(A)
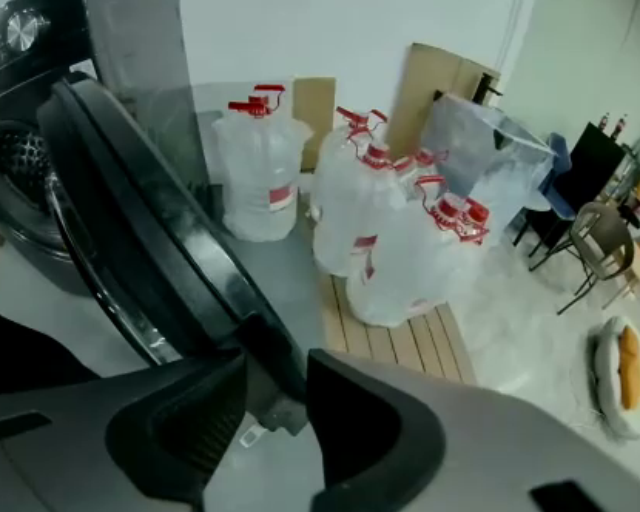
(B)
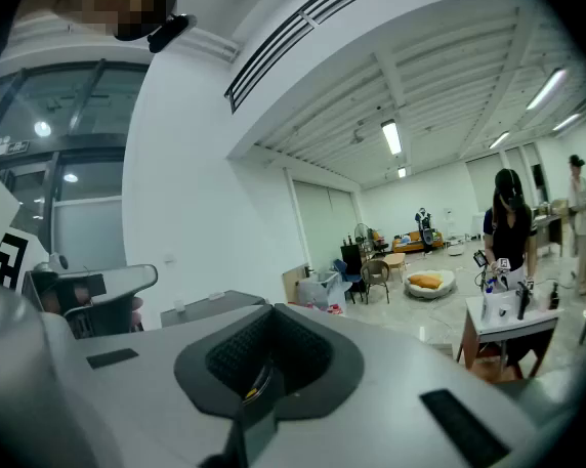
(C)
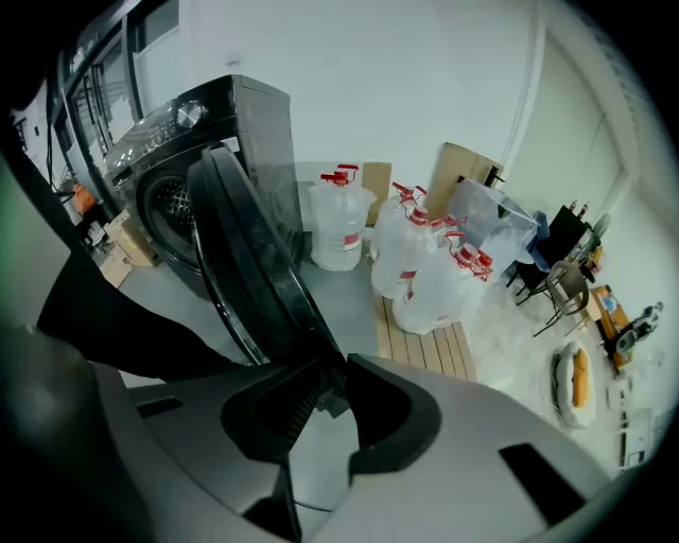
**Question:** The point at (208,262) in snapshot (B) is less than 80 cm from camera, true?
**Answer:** no

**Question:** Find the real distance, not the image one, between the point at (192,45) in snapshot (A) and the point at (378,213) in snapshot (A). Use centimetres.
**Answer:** 99.3

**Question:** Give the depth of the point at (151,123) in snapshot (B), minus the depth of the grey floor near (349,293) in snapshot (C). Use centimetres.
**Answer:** 18.3

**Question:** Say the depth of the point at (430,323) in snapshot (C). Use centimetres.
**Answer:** 64.6

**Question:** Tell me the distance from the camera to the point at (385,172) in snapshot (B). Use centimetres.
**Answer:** 440.7

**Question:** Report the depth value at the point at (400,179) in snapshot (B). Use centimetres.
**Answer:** 473.0

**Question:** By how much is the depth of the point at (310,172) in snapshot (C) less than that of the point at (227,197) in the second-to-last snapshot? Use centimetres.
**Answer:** 85.1

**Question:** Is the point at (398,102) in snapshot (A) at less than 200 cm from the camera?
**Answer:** yes

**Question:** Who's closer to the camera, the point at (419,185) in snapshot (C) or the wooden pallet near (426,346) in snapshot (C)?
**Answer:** wooden pallet near (426,346) in snapshot (C)

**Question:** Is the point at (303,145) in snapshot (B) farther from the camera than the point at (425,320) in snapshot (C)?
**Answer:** yes

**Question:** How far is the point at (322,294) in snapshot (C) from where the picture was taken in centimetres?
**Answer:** 83.0

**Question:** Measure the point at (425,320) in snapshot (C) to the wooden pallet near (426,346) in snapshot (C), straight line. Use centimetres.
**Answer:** 19.2

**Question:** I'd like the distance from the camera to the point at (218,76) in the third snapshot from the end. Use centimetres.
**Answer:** 77.7

